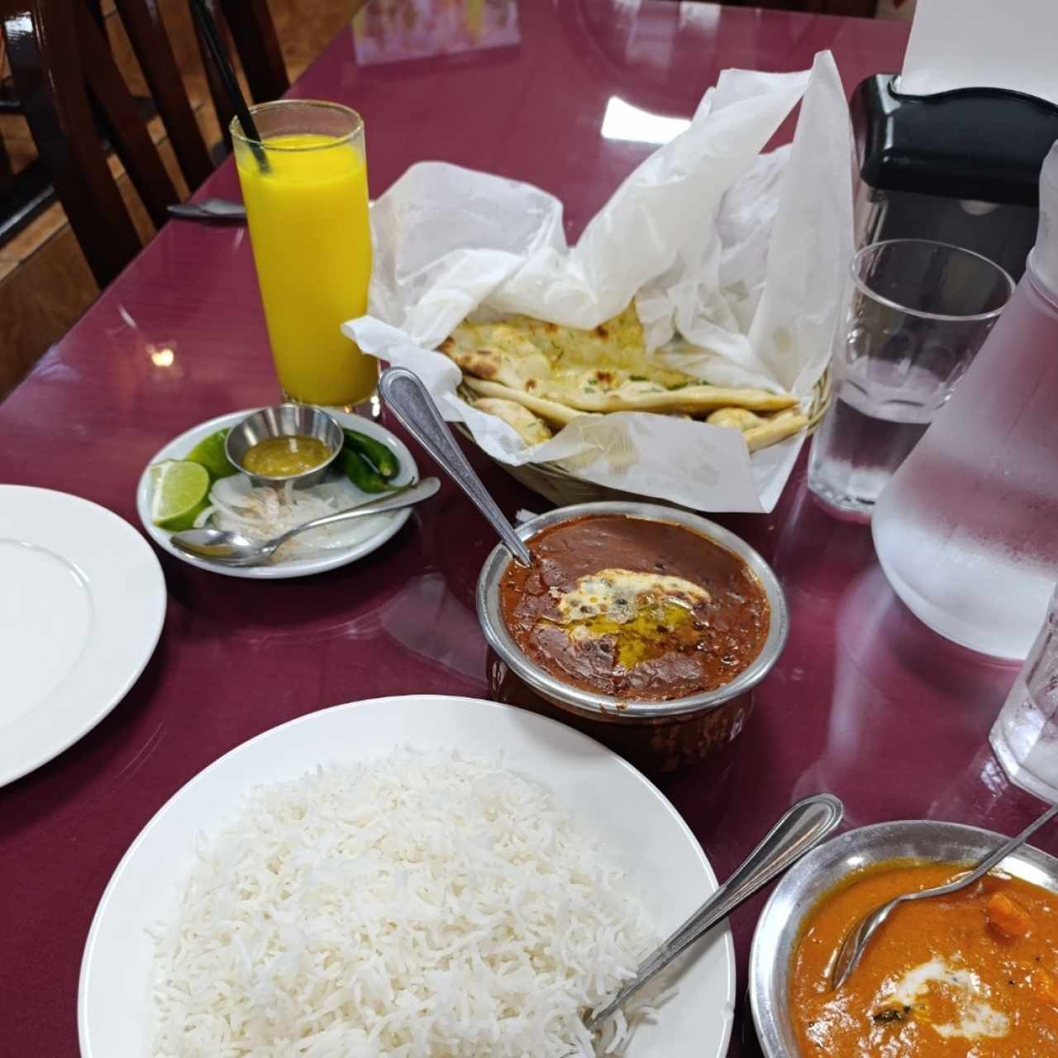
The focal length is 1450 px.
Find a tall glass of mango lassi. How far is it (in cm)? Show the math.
Location: (310, 244)
Endpoints: (295, 99), (327, 402)
Apparent span = sqrt((327 - 295)^2 + (402 - 99)^2) = 305 px
True span ≈ 16.6 cm
Depth = focal length * true span / apparent span = 1450 * 16.6 / 305 = 78.9 cm
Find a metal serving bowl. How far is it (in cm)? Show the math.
Location: (631, 717)
Endpoints: (477, 607), (750, 699)
Apparent span = sqrt((750 - 477)^2 + (699 - 607)^2) = 288 px
True span ≈ 12.5 cm
Depth = focal length * true span / apparent span = 1450 * 12.5 / 288 = 62.9 cm
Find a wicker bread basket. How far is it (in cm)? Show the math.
Location: (593, 492)
Endpoints: (526, 486), (827, 407)
Apparent span = sqrt((827 - 526)^2 + (486 - 407)^2) = 311 px
True span ≈ 15.7 cm
Depth = focal length * true span / apparent span = 1450 * 15.7 / 311 = 73.2 cm
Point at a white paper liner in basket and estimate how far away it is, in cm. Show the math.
Location: (652, 251)
Endpoints: (359, 344), (850, 234)
Apparent span = sqrt((850 - 359)^2 + (344 - 234)^2) = 503 px
True span ≈ 27.9 cm
Depth = focal length * true span / apparent span = 1450 * 27.9 / 503 = 80.4 cm
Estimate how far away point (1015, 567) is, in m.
0.66
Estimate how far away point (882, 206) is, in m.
0.78
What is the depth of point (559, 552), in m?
0.68
